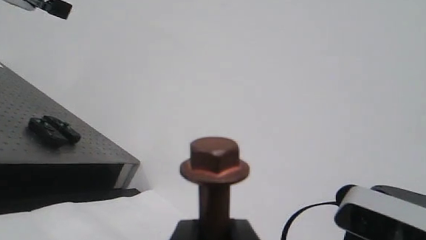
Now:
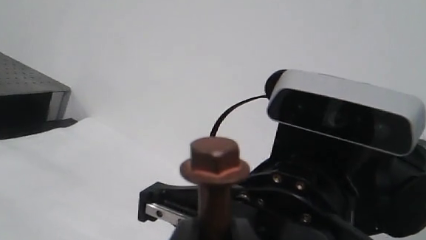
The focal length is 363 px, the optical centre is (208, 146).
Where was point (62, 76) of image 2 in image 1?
[134, 150]
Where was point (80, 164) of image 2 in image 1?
[138, 235]
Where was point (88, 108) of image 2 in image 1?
[152, 182]
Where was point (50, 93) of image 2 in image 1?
[122, 164]
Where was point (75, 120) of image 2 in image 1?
[138, 191]
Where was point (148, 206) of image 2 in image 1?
out of view
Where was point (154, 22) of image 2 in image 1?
[224, 113]
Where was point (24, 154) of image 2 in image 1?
[92, 219]
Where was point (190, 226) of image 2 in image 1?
on the gripper
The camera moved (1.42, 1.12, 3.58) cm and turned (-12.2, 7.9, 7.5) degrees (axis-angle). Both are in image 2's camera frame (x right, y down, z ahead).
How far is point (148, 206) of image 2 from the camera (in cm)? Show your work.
In image 1: out of view, so can't triangulate
Estimated depth ~ 21.7 cm
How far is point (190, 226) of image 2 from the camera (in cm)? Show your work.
In image 1: it moves with the camera, so can't triangulate
Estimated depth ~ 10.8 cm
